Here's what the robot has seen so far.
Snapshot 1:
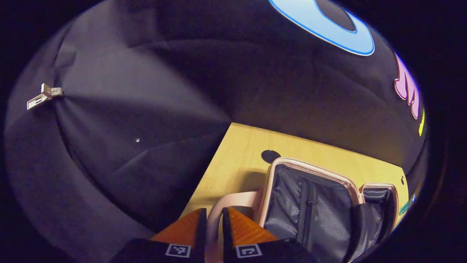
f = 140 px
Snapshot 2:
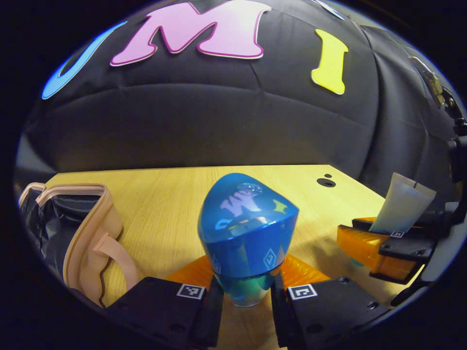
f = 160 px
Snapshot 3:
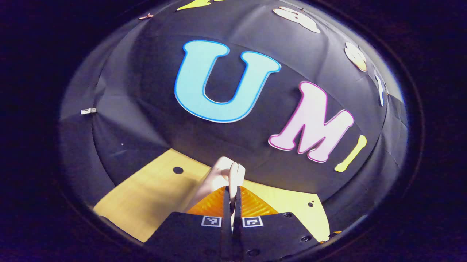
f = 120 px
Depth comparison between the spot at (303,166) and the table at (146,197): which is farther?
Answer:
the spot at (303,166)
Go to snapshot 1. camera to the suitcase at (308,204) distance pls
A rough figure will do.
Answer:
~18 cm
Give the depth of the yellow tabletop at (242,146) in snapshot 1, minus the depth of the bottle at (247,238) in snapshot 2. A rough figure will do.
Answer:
33 cm
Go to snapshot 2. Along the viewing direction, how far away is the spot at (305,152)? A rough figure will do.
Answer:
~46 cm
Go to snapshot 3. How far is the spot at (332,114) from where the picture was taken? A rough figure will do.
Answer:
~34 cm
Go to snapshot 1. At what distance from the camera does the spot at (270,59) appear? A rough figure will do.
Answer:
~25 cm
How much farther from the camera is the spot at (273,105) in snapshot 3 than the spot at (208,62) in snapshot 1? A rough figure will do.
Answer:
9 cm
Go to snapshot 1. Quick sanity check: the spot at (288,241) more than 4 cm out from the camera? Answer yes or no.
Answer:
yes
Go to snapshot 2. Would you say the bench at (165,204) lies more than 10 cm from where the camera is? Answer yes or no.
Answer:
yes
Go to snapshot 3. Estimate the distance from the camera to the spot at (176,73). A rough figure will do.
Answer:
~32 cm
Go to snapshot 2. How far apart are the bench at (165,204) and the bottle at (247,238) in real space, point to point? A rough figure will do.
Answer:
~26 cm
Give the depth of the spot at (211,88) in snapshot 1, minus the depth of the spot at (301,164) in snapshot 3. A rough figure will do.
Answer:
-13 cm
